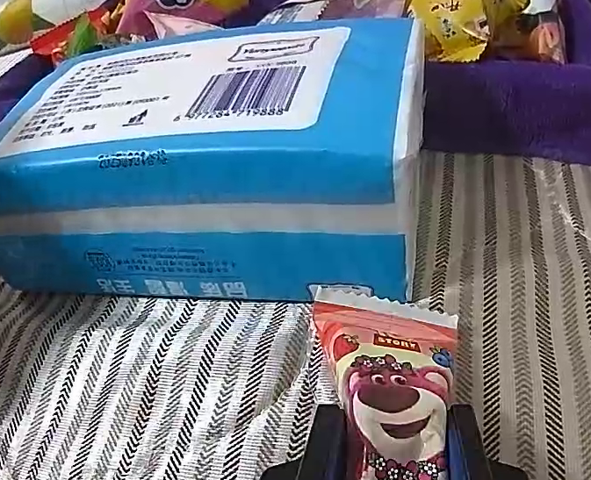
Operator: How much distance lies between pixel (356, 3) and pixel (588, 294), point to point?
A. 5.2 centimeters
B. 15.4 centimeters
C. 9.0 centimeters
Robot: B.
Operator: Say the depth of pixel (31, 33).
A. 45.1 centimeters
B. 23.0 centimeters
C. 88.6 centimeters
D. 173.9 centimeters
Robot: A.
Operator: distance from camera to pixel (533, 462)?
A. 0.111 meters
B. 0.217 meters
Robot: A.
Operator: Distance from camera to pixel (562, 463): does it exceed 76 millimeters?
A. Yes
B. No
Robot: A.
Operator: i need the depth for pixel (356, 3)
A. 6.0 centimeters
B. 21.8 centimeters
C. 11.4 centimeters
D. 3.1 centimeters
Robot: B.
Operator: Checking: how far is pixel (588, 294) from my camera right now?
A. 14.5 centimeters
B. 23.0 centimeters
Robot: A.
